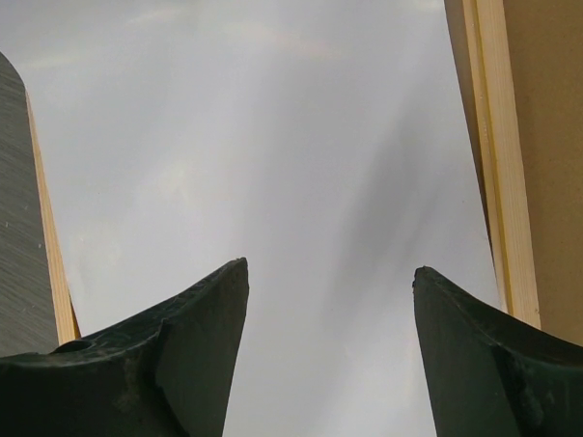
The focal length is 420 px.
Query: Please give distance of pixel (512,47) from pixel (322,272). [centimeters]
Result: About 19.1 cm, straight-line.
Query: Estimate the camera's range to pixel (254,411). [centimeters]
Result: Around 30.5 cm.
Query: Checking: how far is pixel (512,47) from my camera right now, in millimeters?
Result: 250 mm, roughly.
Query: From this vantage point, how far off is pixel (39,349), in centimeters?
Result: It's about 35.8 cm away.
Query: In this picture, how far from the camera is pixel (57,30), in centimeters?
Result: It's roughly 34.4 cm from the lens.
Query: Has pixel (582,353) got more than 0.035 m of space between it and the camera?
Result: yep
